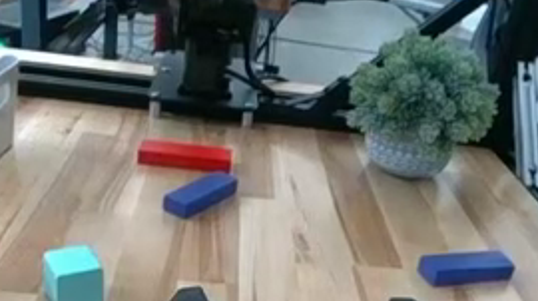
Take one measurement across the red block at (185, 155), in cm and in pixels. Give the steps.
Real size ≈ 9.0 cm
Edge pixels: (138, 150), (231, 160)
Apparent size = sqrt((231 - 138)^2 + (160 - 150)^2) = 94 px
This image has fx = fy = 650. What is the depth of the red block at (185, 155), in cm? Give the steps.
Distance = focal length * real size / apparent size = 650 * 9.0 / 94 = 62.2 cm
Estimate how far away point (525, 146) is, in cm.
74.0
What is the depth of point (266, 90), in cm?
79.9
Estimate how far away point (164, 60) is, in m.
0.846
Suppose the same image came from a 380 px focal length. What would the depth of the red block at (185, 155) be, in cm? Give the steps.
Distance = focal length * real size / apparent size = 380 * 9.0 / 94 = 36.4 cm
